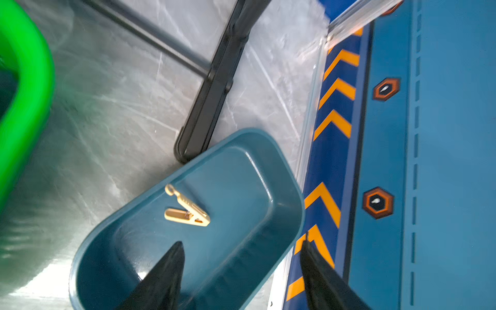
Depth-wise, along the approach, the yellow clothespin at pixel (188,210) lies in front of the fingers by 11.5 centimeters.
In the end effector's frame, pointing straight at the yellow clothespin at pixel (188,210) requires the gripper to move down.
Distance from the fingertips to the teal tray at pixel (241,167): 19.0 centimeters.
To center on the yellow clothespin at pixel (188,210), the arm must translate left.
